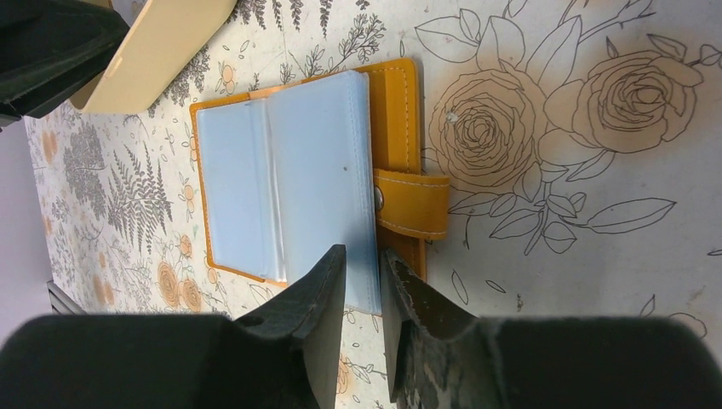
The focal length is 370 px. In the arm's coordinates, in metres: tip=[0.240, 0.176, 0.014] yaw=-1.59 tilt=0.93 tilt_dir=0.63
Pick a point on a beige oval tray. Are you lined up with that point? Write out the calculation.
Beige oval tray: at (176, 25)
Going straight down, the gripper lands at: (362, 253)
Gap right in the picture ≈ -0.102 m
Gap up in the picture ≈ 0.102 m
Picture right, in the arm's axes = (cos(yaw), sin(yaw)) = (cos(-1.59), sin(-1.59)) = (-0.019, -1.000)
Picture up, in the arm's axes = (-sin(yaw), cos(yaw)) = (1.000, -0.019)
Move = gap right × picture right + gap up × picture up = -0.102 × (-0.019, -1.000) + 0.102 × (1.000, -0.019) = (0.104, 0.100) m
Goal = tip + move = (0.240, 0.176) + (0.104, 0.100) = (0.344, 0.276) m
Distance to move = √(0.104² + 0.100²) = 0.144 m
Lined up (within 0.02 m)? 0.144 ≥ 0.02, so no
